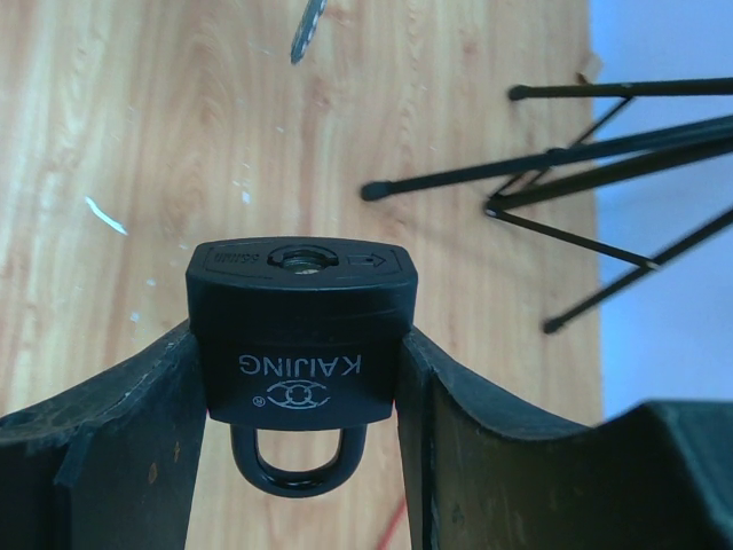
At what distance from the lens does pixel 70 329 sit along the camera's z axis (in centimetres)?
30.3

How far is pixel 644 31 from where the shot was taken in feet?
2.236

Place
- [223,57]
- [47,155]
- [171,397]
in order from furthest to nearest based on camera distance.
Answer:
1. [223,57]
2. [47,155]
3. [171,397]

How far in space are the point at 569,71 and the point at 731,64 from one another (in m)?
0.171

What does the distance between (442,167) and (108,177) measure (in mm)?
327

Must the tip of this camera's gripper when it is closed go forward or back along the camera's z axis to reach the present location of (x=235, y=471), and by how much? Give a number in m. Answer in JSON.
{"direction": "forward", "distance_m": 0.210}

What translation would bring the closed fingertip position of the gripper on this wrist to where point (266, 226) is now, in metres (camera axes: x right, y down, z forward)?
(-0.063, -0.057, 0.246)

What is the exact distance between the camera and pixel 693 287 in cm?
59.9

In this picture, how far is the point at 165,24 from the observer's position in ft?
1.189

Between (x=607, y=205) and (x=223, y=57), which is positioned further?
(x=607, y=205)

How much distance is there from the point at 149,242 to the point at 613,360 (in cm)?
58.1

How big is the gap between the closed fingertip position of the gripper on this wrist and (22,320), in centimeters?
24.1

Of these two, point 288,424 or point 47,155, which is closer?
point 288,424

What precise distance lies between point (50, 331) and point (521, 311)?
0.462 metres

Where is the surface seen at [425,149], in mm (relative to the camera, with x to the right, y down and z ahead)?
(59, -128, 510)

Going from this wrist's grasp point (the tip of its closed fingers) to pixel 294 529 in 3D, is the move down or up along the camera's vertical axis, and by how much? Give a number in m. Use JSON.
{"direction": "down", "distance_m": 0.183}

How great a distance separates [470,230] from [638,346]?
281 mm

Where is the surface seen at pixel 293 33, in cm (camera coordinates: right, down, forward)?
(-6.5, -21.5, 43.2)

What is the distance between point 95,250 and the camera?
31.7 centimetres

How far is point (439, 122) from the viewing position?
52.7cm

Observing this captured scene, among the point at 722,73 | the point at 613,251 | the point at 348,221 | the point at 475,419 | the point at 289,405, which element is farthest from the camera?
the point at 722,73

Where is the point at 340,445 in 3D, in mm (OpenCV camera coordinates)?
(-8, 52, 150)

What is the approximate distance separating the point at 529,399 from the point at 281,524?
1.024 feet

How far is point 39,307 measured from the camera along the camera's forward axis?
0.294m

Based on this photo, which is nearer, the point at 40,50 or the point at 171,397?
the point at 171,397

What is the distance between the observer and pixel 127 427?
8.0 centimetres

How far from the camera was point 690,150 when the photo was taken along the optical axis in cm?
37.6
